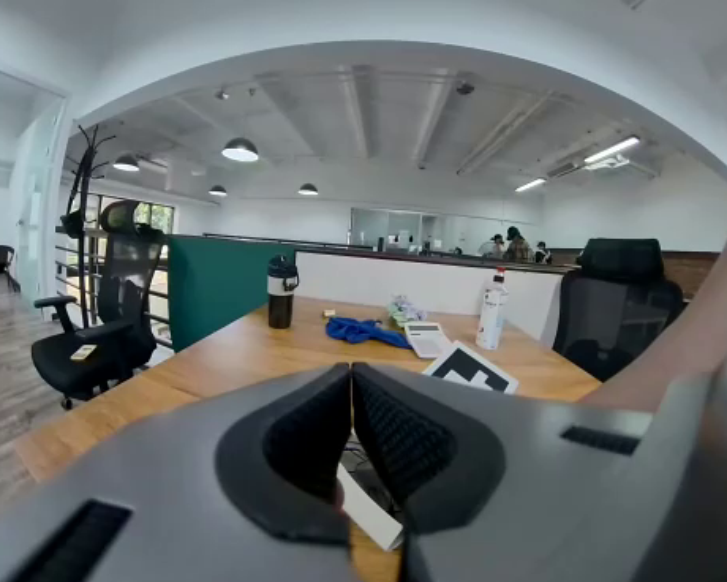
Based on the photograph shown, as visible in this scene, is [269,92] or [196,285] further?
[269,92]

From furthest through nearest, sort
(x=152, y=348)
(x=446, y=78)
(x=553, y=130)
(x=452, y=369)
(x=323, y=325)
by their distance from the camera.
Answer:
(x=553, y=130) → (x=446, y=78) → (x=152, y=348) → (x=323, y=325) → (x=452, y=369)

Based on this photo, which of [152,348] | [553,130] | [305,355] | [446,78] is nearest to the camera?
[305,355]

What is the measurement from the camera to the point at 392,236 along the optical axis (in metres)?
5.471

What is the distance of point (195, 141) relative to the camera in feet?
12.434

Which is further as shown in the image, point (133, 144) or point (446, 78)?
point (133, 144)

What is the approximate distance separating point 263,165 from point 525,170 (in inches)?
255.66

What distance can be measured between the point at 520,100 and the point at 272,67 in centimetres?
352.4

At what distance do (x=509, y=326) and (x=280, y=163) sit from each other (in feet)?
19.537

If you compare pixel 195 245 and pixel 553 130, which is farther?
pixel 553 130

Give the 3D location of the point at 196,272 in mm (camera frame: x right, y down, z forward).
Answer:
(-799, -65, 987)

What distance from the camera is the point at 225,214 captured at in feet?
17.471

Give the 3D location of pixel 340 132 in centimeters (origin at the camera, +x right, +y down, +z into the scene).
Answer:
(-42.5, -314.2, 402.5)

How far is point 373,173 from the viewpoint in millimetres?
5137

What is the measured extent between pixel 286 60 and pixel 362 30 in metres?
0.477

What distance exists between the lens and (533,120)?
279.7 centimetres

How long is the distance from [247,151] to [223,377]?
300.5cm

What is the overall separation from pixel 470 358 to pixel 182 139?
6.163 m

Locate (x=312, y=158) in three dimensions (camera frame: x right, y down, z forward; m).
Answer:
(-1.231, -3.183, 5.070)

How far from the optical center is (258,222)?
5.390 meters

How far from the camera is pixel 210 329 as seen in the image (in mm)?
1040

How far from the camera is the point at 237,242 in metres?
0.967

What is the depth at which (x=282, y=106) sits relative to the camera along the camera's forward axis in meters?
3.000
